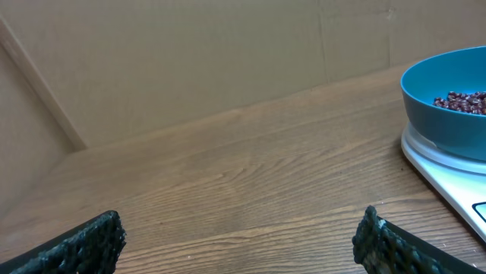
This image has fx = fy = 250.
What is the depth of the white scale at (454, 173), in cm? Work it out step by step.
True span ≈ 4.3 cm
Edge pixels: (438, 190), (471, 159)
Apparent span = √((471 - 438)² + (190 - 159)²) = 45 px
Distance from the camera = focal length · true span / apparent span = 250 · 4.3 / 45 = 23.9 cm
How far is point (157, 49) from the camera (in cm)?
55.7
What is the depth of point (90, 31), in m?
0.538
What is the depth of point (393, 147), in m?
0.348
